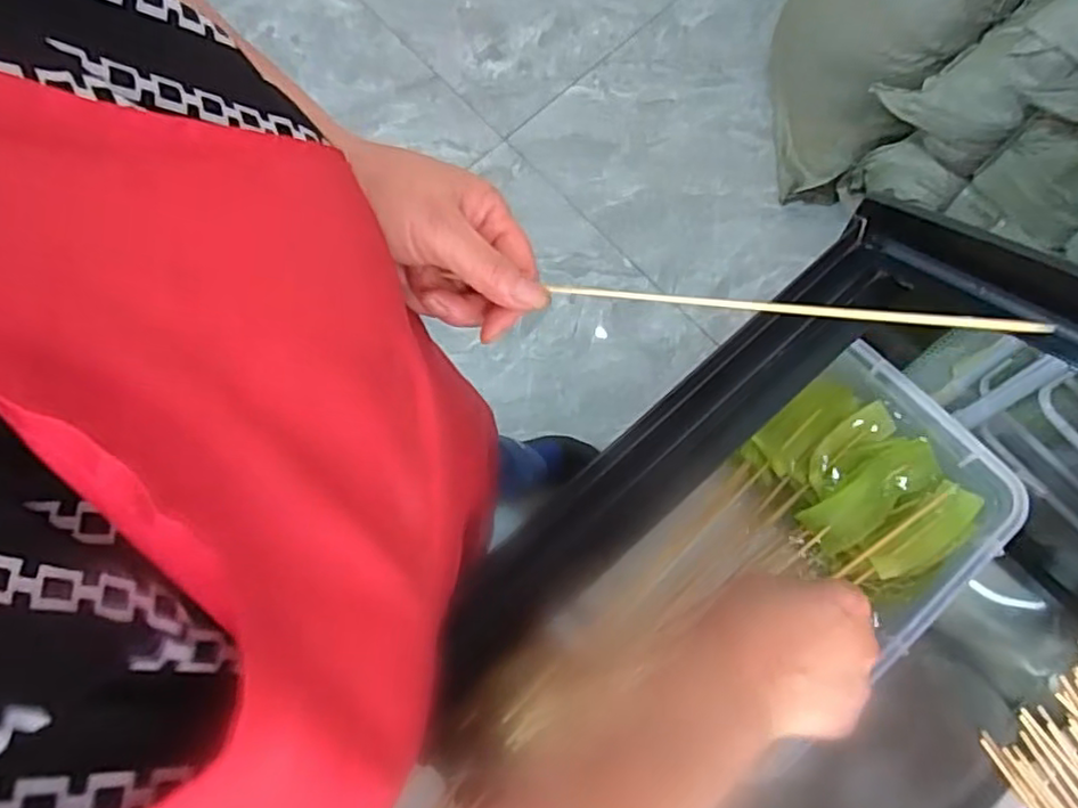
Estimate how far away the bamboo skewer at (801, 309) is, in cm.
30.1
